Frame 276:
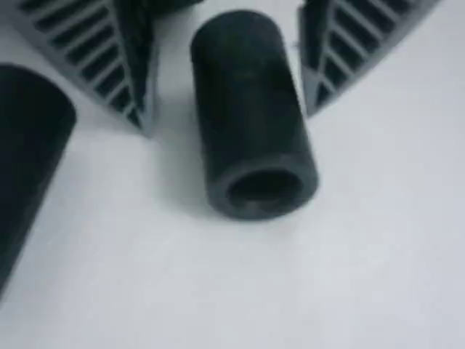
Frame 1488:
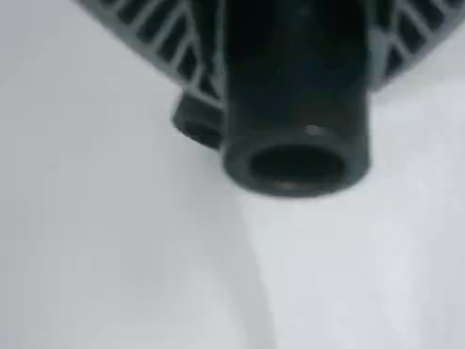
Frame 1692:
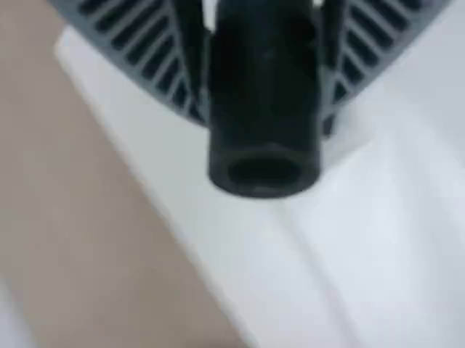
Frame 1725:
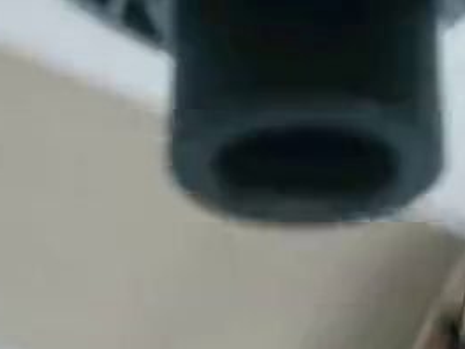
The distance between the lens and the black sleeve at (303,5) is eight centimetres.
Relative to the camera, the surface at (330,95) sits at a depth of eight centimetres.
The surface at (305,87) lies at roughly eight centimetres from the camera.
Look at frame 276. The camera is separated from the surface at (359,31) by seven centimetres.
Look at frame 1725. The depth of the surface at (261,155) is nine centimetres.
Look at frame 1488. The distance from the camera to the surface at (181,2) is seven centimetres.
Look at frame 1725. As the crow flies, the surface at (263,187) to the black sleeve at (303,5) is two centimetres.
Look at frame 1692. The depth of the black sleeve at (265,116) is eight centimetres.
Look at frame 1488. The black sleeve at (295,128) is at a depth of seven centimetres.
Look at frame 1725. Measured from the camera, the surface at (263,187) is nine centimetres away.
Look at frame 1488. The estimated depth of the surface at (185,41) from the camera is eight centimetres.
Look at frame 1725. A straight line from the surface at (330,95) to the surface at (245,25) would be one centimetre long.
